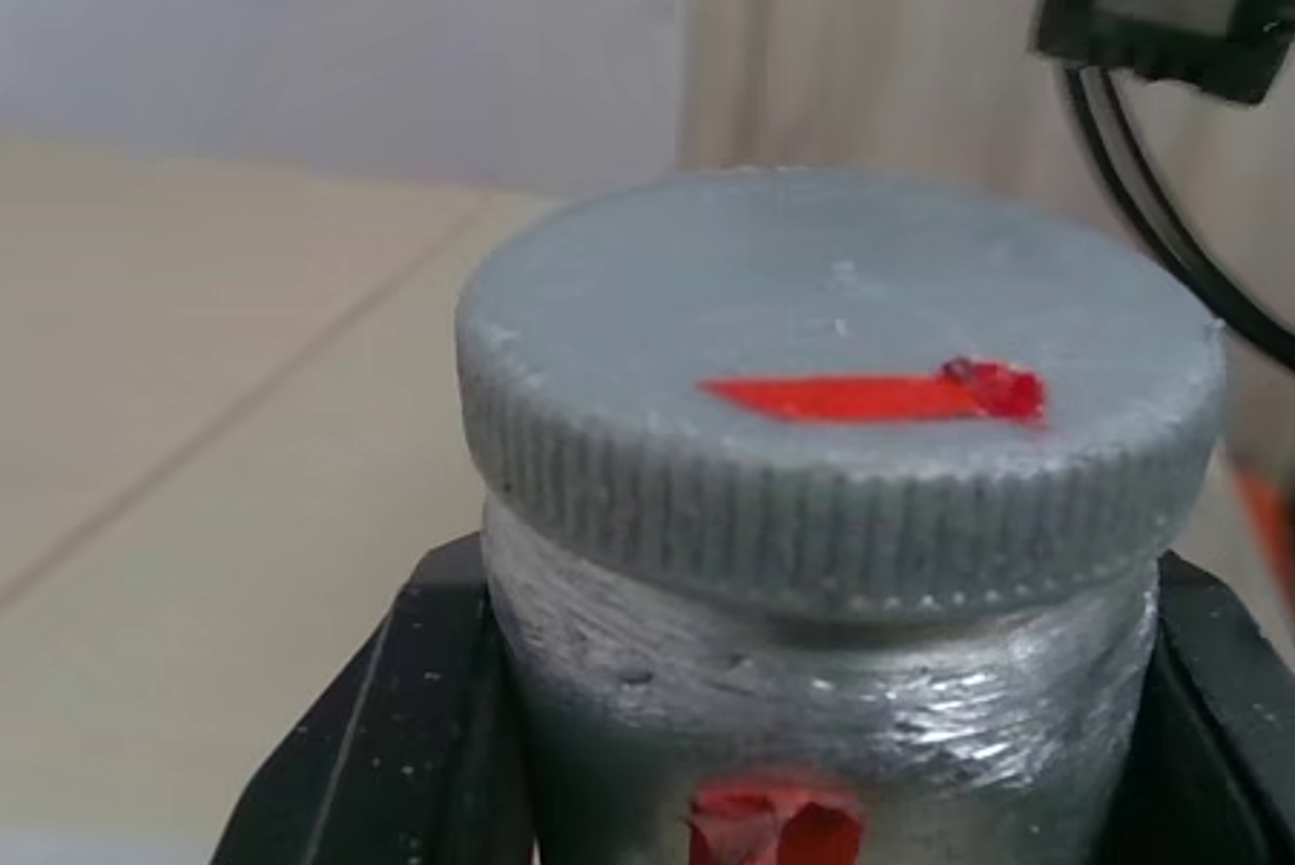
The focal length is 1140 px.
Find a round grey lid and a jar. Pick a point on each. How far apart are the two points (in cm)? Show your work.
Round grey lid: pixel (601, 320), depth ≈ 6.6 cm
Jar: pixel (825, 610), depth ≈ 5.7 cm
Offset across the image ≈ 2.0 cm
Depth offset = 6.6 − 5.7 = 0.9 cm
Distance = √(offset across the image² + depth offset²) = √(2.0² + 0.9²) = 2.2 cm
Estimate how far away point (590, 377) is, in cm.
6.0
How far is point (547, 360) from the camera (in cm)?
6.2
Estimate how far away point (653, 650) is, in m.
0.062
